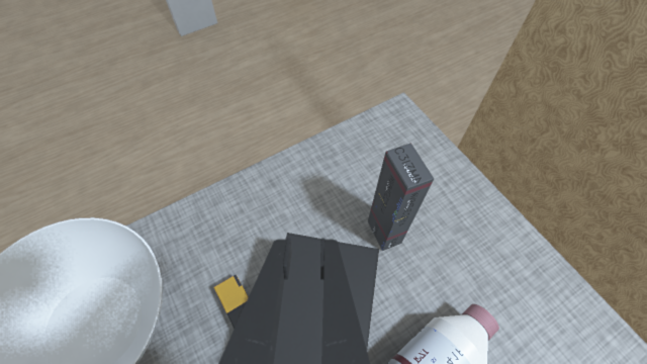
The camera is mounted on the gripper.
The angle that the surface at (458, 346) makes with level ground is 5°.
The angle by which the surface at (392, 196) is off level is 90°.
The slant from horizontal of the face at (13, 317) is 52°.
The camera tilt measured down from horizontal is 60°.
